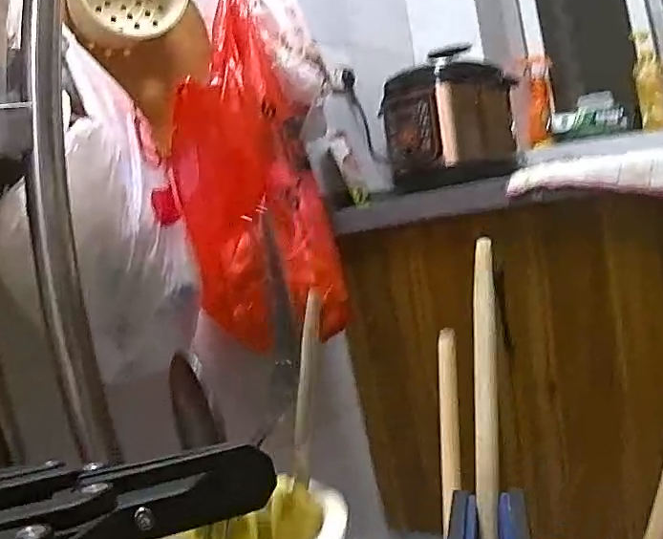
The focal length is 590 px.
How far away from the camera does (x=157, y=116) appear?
883 mm

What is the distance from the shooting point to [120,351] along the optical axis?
2.356 ft

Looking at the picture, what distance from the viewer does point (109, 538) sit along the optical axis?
0.384ft

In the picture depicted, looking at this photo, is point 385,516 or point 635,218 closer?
point 635,218

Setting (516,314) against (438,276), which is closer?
(516,314)

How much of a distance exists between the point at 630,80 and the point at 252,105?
106.8 centimetres

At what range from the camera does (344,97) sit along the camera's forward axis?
1.298 metres

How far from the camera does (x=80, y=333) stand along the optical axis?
44.4 cm

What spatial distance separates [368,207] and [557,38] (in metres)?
0.896

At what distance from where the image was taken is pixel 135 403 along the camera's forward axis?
831mm

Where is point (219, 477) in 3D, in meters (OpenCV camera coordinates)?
(-0.032, 0.053, 0.147)

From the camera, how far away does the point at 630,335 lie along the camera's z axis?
32.83 inches

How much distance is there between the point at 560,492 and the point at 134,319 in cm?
78.4

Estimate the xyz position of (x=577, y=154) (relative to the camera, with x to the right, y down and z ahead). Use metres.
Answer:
(0.606, -0.310, 1.386)

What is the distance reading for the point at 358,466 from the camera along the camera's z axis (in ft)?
3.982

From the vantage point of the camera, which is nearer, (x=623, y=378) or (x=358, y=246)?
(x=623, y=378)

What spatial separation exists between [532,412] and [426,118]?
1.950ft

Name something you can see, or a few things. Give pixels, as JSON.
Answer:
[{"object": "wooden chopstick", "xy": [487, 361]}]
